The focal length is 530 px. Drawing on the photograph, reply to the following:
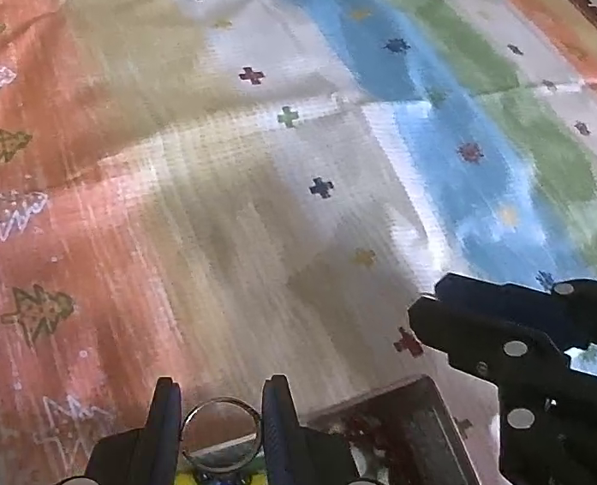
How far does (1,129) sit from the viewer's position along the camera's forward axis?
0.310 meters

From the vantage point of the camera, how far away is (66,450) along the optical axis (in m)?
0.221

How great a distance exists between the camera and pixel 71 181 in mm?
291

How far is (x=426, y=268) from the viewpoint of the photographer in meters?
0.326

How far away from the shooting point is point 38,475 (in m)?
0.207

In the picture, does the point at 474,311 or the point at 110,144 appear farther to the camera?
the point at 110,144

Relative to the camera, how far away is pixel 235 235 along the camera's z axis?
0.312 m

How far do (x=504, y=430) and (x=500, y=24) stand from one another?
0.555 metres

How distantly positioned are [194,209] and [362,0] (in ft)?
0.994

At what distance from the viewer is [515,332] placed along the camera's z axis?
0.146m

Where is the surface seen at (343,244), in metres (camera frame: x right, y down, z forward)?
(0.028, 0.001, 0.324)

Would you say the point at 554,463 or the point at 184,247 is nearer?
the point at 554,463

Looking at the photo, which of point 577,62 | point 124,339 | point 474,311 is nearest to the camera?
point 474,311

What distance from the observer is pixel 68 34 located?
36.8 centimetres

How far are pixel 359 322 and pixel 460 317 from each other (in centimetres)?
13.8

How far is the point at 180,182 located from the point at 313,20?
21.8 centimetres

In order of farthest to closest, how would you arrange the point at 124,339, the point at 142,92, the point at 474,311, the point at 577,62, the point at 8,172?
the point at 577,62, the point at 142,92, the point at 8,172, the point at 124,339, the point at 474,311

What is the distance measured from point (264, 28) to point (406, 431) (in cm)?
33.3

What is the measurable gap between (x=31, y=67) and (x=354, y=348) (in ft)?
0.990

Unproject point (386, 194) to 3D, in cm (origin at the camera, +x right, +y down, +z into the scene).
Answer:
(5.9, -3.2, 34.9)

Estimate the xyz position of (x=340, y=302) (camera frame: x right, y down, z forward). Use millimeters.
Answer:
(25, 34, 304)

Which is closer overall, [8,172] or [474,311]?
[474,311]

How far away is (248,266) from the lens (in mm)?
304
